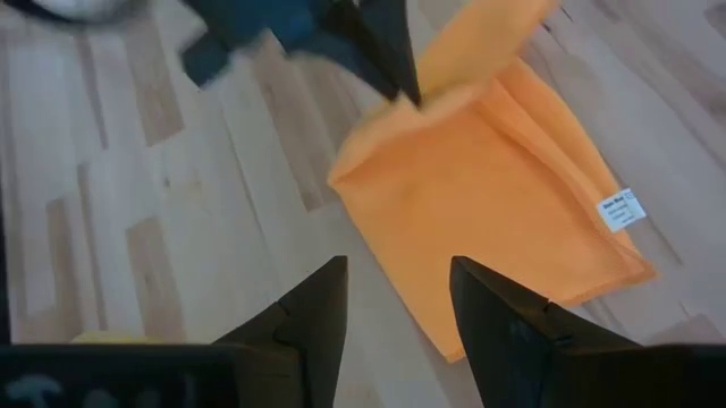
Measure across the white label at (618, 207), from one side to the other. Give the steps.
Physical size: about 2.2 cm
Edge pixels: (612, 196), (628, 224)
Size in the image = sqrt((628 - 612)^2 + (224 - 196)^2) = 32 px
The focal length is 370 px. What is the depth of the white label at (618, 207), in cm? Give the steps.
Distance = focal length * physical size / size in the image = 370 * 2.2 / 32 = 25.4 cm
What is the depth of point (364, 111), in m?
0.334
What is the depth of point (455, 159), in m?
0.299
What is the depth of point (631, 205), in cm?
25.5
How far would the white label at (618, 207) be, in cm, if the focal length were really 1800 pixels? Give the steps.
Distance = focal length * physical size / size in the image = 1800 * 2.2 / 32 = 123.8 cm
